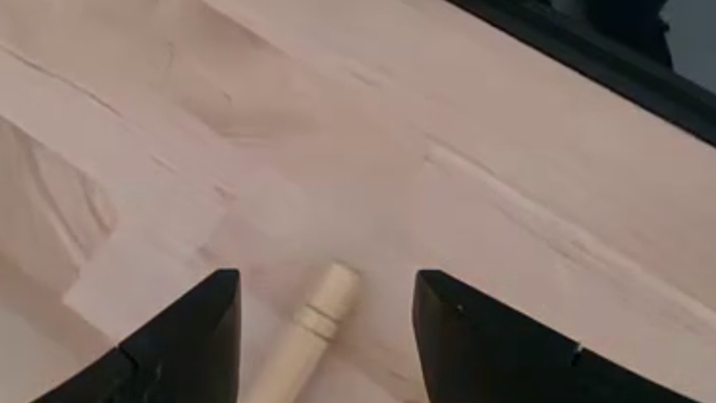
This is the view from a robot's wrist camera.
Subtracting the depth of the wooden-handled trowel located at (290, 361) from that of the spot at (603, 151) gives 4.0 centimeters.
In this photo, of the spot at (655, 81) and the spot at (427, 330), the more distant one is the spot at (655, 81).
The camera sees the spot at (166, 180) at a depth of 25.2 centimeters.
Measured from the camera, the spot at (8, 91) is 25.9 centimeters away.
